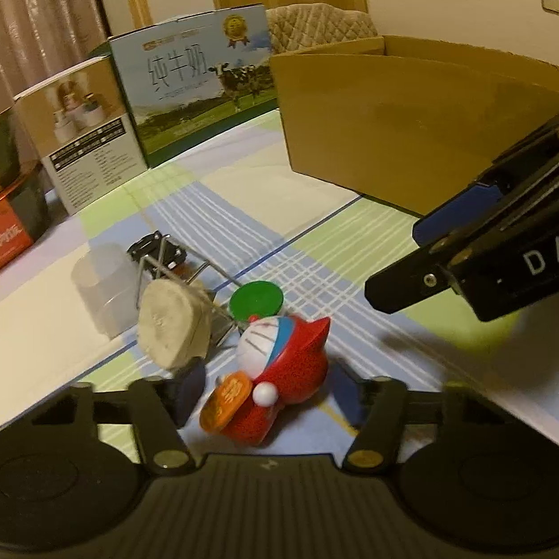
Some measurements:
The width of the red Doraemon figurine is 38 mm.
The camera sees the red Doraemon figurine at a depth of 141 mm.
